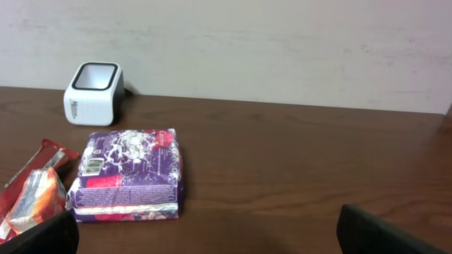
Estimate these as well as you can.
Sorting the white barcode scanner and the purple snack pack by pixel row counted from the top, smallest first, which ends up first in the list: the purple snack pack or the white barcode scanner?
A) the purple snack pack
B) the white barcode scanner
B)
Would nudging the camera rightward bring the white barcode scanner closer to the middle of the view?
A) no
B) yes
A)
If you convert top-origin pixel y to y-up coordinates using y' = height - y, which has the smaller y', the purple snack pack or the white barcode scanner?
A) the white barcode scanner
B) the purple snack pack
B)
